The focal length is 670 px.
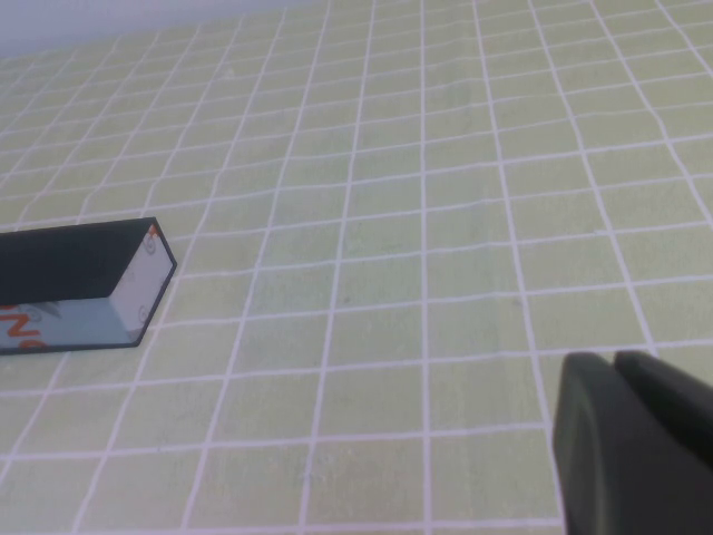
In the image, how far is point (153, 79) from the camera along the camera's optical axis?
63.2 centimetres

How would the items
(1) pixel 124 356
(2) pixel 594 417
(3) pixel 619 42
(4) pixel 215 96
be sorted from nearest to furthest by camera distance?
1. (2) pixel 594 417
2. (1) pixel 124 356
3. (3) pixel 619 42
4. (4) pixel 215 96

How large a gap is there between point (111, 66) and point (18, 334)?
0.412 m

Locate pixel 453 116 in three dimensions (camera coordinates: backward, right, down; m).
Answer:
(-0.466, 0.069, -0.114)

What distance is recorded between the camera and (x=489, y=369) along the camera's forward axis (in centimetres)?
29.6

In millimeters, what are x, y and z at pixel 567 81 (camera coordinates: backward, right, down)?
(-470, 147, -138)

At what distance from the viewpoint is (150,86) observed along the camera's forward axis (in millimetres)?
622

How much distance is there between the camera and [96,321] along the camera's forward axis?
34.6cm

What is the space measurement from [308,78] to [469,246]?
0.270 m

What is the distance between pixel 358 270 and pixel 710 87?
0.258 meters

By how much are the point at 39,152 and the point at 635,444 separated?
22.52 inches

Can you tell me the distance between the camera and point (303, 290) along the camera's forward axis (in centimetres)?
36.2

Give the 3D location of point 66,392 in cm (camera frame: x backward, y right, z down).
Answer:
(-33.9, -14.3, 5.5)

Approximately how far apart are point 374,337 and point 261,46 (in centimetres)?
41.2

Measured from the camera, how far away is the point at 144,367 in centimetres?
34.2

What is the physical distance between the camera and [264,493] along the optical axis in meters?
0.273

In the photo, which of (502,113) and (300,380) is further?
(502,113)

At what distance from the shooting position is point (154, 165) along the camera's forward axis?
0.500m

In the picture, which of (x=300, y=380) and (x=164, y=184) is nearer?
(x=300, y=380)

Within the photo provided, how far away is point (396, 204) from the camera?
40.3 cm

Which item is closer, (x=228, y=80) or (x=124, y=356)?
(x=124, y=356)

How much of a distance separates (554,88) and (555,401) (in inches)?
10.57

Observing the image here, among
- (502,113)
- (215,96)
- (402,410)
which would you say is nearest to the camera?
(402,410)
